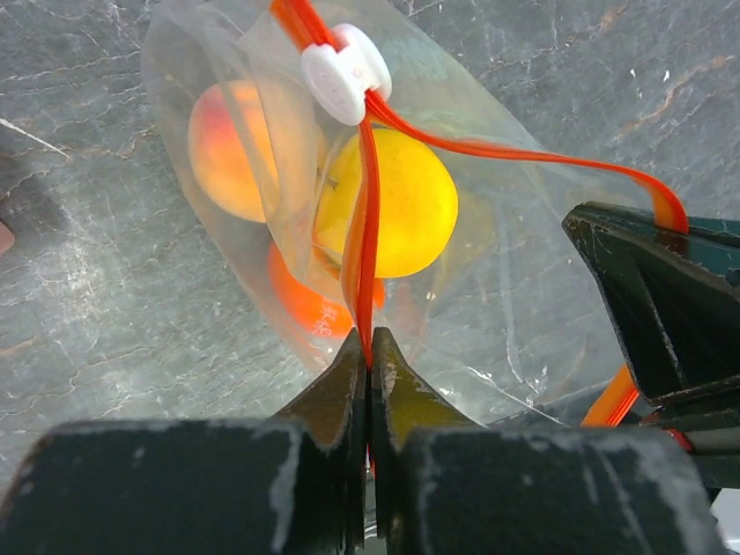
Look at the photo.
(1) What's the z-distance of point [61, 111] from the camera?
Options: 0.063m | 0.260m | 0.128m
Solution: 0.260m
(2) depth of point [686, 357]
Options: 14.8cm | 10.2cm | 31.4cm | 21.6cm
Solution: 14.8cm
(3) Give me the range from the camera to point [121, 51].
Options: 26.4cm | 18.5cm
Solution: 26.4cm
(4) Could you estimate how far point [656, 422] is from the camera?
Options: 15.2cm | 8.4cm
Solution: 15.2cm
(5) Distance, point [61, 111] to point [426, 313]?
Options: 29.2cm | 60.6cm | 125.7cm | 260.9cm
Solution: 29.2cm
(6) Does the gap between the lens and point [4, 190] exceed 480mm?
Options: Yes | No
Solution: No
